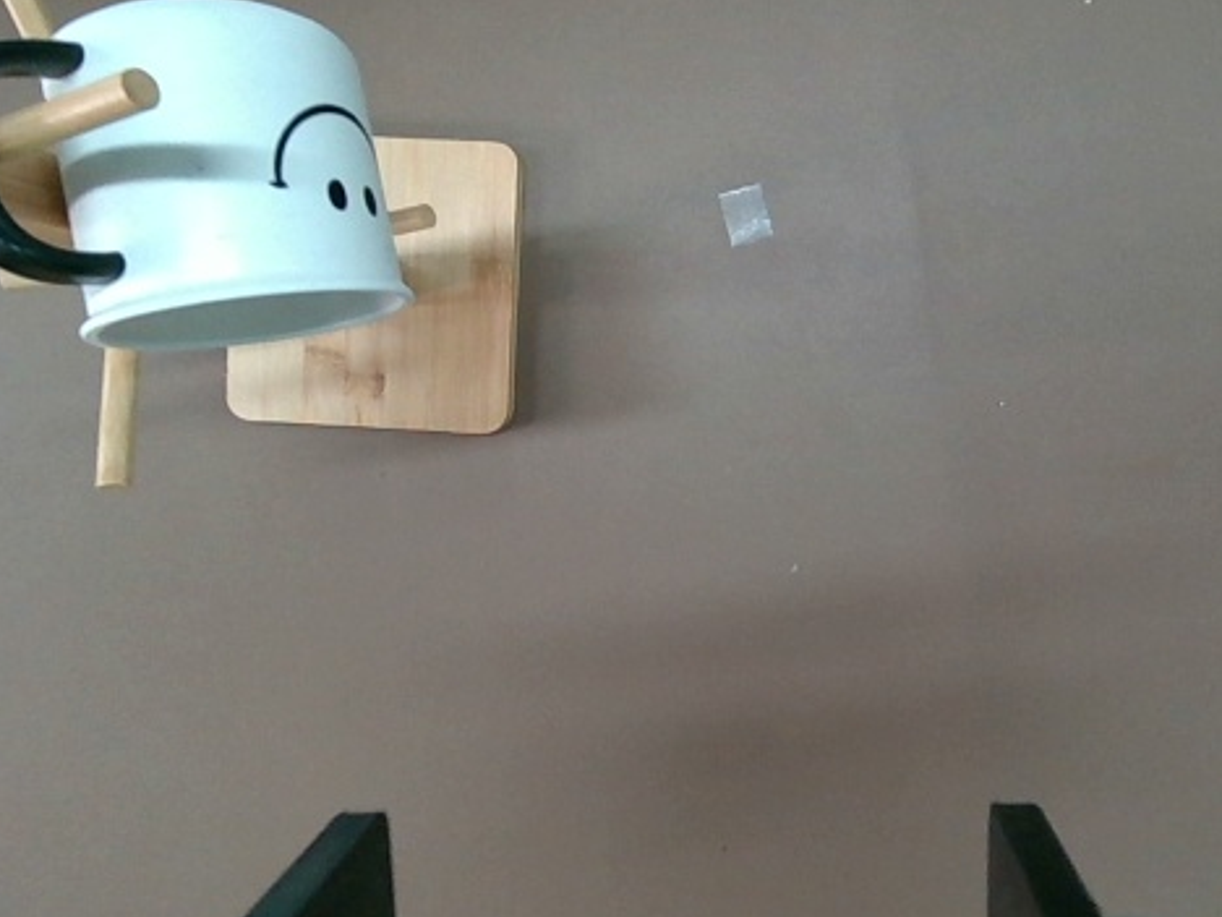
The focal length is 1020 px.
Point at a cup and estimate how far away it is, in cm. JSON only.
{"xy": [225, 207], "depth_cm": 28.1}
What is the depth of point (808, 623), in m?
0.568
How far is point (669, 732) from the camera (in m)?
0.575
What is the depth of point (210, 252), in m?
0.279
